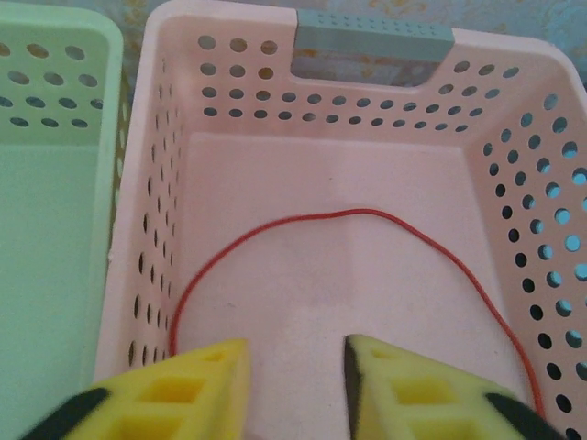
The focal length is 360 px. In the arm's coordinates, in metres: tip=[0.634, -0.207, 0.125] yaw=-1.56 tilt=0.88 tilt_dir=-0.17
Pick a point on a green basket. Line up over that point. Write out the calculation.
Green basket: at (64, 114)
Going straight down, the gripper lands at: (255, 366)
Gap right in the picture ≈ -0.107 m
Gap up in the picture ≈ 0.121 m
Picture right, in the arm's axes = (cos(yaw), sin(yaw)) = (cos(-1.56), sin(-1.56)) = (0.011, -1.000)
Picture up, in the arm's axes = (-sin(yaw), cos(yaw)) = (1.000, 0.011)
Move = gap right * picture right + gap up * picture up = -0.107 * (0.011, -1.000) + 0.121 * (1.000, 0.011) = (0.120, 0.108) m
Goal = tip + move = (0.634, -0.207) + (0.120, 0.108) = (0.754, -0.099) m
Distance to move = sqrt(0.120^2 + 0.108^2) = 0.161 m
Already lined up (within 0.02 m)? 0.161 >= 0.02, so no
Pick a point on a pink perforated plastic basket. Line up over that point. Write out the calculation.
Pink perforated plastic basket: at (473, 153)
Going straight down, the gripper lands at: (255, 366)
Gap right in the picture ≈ 0.140 m
Gap up in the picture ≈ 0.133 m
Picture right, in the arm's axes = (cos(yaw), sin(yaw)) = (cos(-1.56), sin(-1.56)) = (0.011, -1.000)
Picture up, in the arm's axes = (-sin(yaw), cos(yaw)) = (1.000, 0.011)
Move = gap right * picture right + gap up * picture up = 0.140 * (0.011, -1.000) + 0.133 * (1.000, 0.011) = (0.135, -0.139) m
Goal = tip + move = (0.634, -0.207) + (0.135, -0.139) = (0.769, -0.346) m
Distance to move = sqrt(0.135^2 + (-0.139)^2) = 0.194 m
Already lined up (within 0.02 m)? 0.194 >= 0.02, so no
